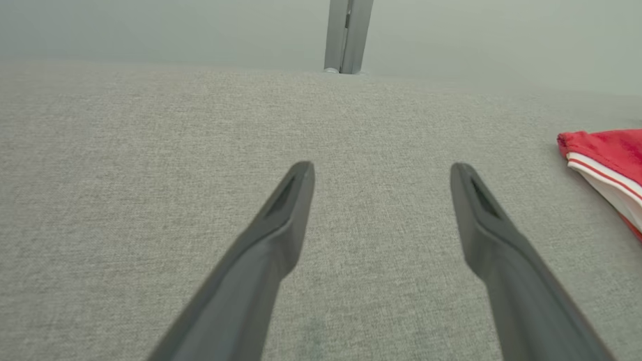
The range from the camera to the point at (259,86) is 0.319 meters.
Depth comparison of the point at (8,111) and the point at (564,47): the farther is the point at (564,47).
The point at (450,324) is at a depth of 0.162 meters.
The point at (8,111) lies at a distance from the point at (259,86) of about 0.178 meters.
